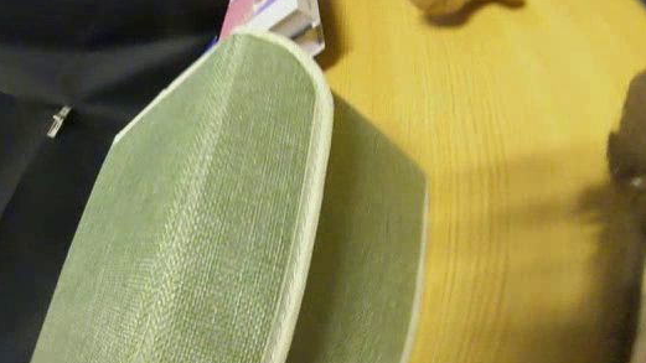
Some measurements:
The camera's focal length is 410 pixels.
**Question:** Can you tell how much farther the camera is from the point at x=6, y=89 than from the green fabric storage box at x=372, y=275, in centimeters?
**Answer:** 64.2

**Question:** Is it the point at x=465, y=238 or the point at x=308, y=162 that's closer to the camera?
**Answer:** point at x=308, y=162

**Question:** the point at x=181, y=356 or the point at x=282, y=264 nearer to camera
**Answer:** point at x=181, y=356

**Question:** distance the point at x=181, y=356 and the green fabric storage box at x=372, y=275
Give it in centimeters.
**Answer:** 13.6

